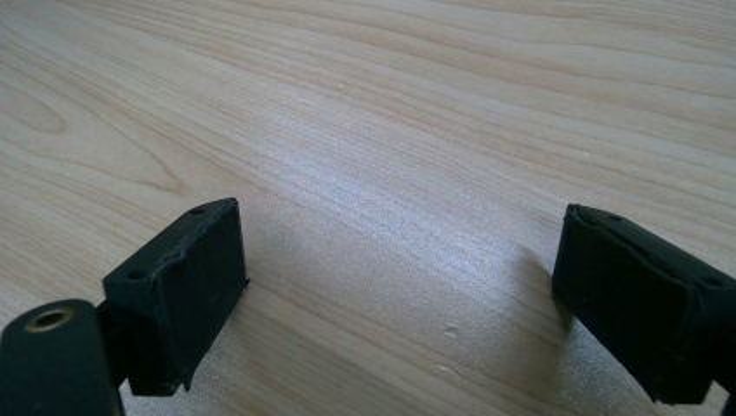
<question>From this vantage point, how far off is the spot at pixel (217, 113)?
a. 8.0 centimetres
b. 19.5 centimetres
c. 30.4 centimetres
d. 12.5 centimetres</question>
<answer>d</answer>
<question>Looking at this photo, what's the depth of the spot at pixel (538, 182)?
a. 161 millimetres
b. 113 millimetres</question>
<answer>b</answer>
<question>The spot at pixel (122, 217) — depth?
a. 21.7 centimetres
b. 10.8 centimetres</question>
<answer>b</answer>
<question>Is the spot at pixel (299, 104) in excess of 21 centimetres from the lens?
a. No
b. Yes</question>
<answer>a</answer>
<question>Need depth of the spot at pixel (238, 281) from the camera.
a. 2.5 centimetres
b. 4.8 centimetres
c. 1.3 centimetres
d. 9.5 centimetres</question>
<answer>d</answer>
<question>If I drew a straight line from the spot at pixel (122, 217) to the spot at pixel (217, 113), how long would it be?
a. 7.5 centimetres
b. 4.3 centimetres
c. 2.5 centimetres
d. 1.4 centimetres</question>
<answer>b</answer>
